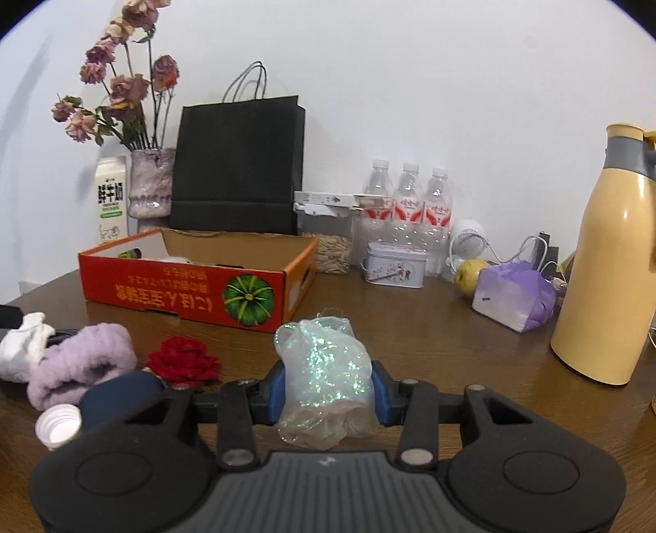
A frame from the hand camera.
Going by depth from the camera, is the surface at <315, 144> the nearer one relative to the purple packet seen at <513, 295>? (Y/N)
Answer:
N
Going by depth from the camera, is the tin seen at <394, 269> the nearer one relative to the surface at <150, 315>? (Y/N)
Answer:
N
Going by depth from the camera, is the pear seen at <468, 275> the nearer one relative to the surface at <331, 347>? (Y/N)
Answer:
N
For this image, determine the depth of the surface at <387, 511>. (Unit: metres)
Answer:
0.041 metres
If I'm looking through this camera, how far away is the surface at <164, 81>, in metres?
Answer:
0.351 metres
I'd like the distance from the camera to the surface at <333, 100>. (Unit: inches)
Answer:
21.4 inches
